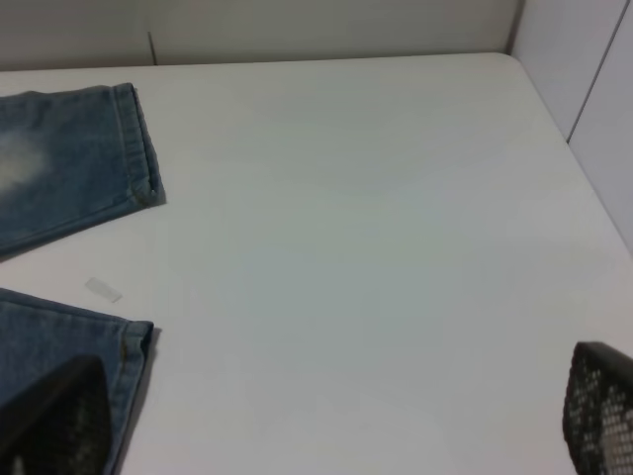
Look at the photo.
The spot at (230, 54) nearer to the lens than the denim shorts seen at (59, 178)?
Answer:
No
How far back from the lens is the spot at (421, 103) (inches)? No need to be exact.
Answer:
25 in
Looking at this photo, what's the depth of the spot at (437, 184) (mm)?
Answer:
552 mm
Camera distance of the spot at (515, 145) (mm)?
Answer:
595 mm
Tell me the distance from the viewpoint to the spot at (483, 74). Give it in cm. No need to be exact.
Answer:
68 cm
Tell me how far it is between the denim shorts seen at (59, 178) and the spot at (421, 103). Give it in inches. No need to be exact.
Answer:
14 in
